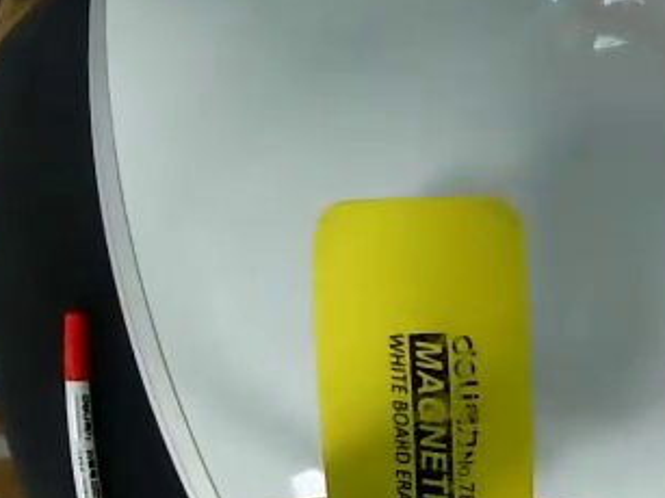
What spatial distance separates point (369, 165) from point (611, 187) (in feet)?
0.340

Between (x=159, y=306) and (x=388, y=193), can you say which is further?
(x=159, y=306)

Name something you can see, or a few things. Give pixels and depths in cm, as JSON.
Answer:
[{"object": "red marker", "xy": [85, 434], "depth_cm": 21.5}, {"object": "eraser", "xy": [421, 410], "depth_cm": 8.7}]

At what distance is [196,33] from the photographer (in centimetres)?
25.3

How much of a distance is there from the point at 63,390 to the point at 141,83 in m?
0.189

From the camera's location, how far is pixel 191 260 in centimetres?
21.4

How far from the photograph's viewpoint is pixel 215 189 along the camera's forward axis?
21.8 centimetres

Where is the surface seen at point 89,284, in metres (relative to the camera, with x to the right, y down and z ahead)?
(-0.143, 0.015, 0.240)

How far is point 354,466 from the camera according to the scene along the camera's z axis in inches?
3.44

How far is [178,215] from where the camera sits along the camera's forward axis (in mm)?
222

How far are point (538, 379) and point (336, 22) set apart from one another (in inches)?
7.80

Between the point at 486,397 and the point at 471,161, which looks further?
the point at 471,161

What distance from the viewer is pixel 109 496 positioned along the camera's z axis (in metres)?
0.212

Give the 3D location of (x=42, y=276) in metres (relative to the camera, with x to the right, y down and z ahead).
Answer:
(-0.195, 0.010, 0.259)

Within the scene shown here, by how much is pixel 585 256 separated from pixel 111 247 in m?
0.235

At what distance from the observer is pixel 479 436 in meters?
0.084

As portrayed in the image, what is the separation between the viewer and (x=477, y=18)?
19.8cm

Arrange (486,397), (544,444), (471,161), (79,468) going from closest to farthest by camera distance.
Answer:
(486,397) → (544,444) → (471,161) → (79,468)
